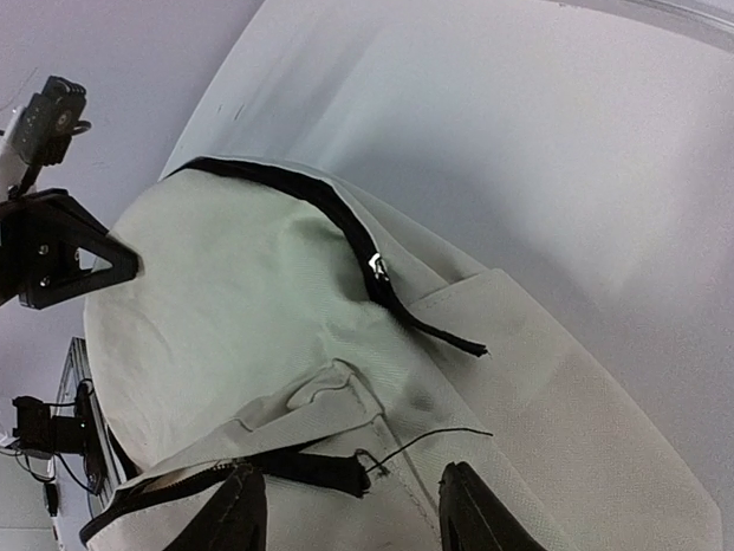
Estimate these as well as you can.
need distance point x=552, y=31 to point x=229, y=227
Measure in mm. 243
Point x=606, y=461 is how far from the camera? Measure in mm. 157
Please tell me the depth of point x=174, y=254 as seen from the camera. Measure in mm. 216
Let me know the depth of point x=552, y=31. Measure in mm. 223
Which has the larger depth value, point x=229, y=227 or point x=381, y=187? point x=381, y=187
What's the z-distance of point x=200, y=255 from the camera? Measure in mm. 212
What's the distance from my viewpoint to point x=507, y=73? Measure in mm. 238
